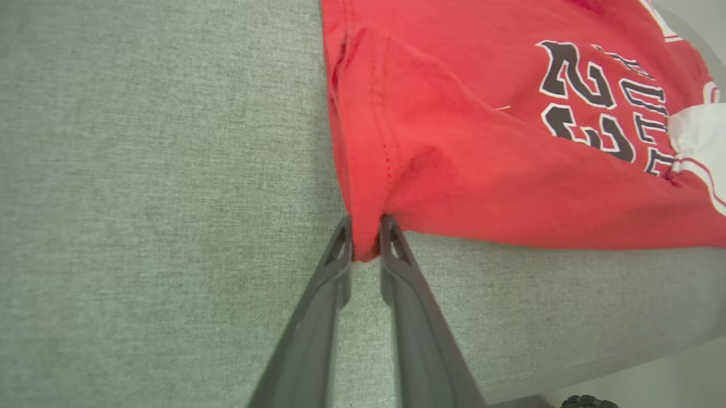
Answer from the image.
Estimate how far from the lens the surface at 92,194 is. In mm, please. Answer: 99 mm
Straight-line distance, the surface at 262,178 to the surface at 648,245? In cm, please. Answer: 24 cm
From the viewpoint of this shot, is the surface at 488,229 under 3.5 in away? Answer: No
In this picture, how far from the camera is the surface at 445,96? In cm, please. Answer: 14 cm
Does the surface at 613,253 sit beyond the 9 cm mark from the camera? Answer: Yes
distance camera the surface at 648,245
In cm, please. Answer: 17 cm
